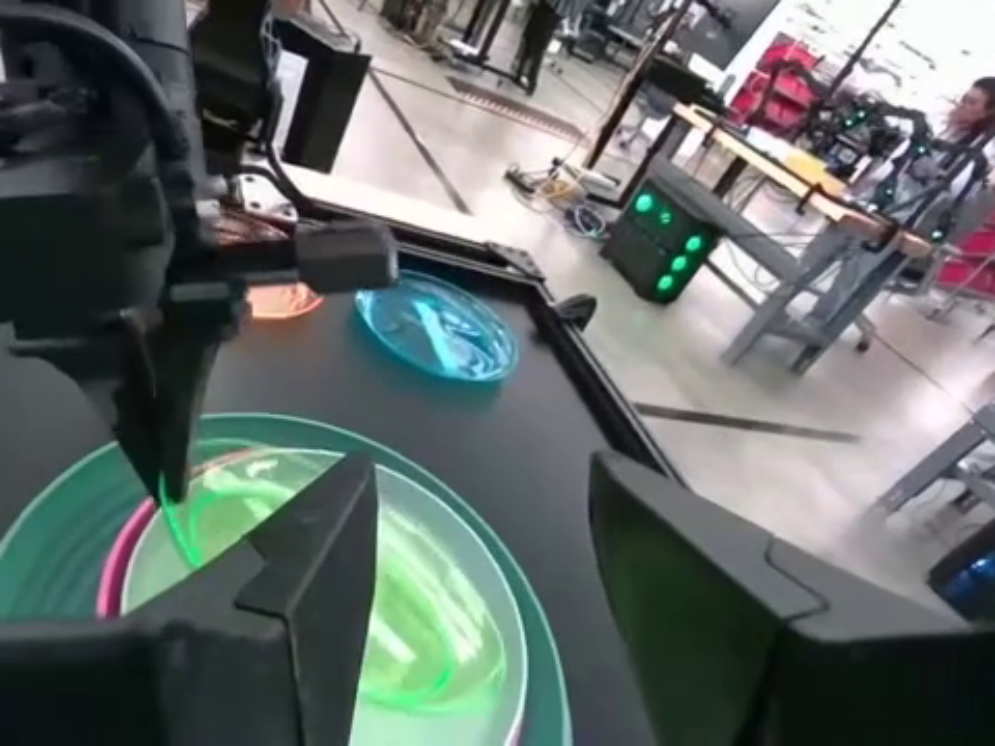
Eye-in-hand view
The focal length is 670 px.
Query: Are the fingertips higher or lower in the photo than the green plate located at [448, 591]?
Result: In the photo, the fingertips appear higher than the green plate located at [448, 591].
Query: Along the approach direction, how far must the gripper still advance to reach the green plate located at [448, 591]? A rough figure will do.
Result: About 7 in, forward only.
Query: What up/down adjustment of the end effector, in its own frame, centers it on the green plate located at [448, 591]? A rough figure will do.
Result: The gripper should go 6 in down.
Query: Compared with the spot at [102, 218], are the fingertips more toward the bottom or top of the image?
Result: The fingertips are nearer the bottom of the image than the spot at [102, 218].
